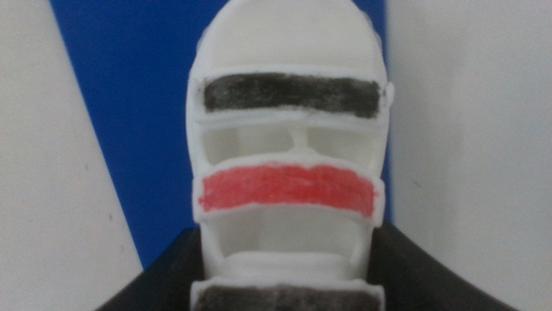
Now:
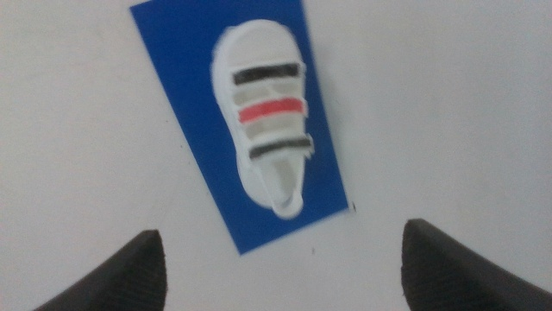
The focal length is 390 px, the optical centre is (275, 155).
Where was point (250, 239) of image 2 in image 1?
out of view
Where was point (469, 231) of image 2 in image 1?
out of view
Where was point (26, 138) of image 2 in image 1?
out of view
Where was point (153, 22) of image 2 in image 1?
out of view
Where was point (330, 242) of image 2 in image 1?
out of view
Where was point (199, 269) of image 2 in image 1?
out of view
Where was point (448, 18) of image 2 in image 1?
out of view
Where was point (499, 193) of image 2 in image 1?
out of view
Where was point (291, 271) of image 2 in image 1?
out of view
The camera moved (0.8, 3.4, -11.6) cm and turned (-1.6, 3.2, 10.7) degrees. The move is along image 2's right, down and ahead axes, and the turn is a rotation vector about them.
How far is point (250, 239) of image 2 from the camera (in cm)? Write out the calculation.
Match in image 1: out of view, so can't triangulate
Depth: about 31.3 cm
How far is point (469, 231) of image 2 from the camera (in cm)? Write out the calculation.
Match in image 1: out of view, so can't triangulate
Depth: about 39.7 cm
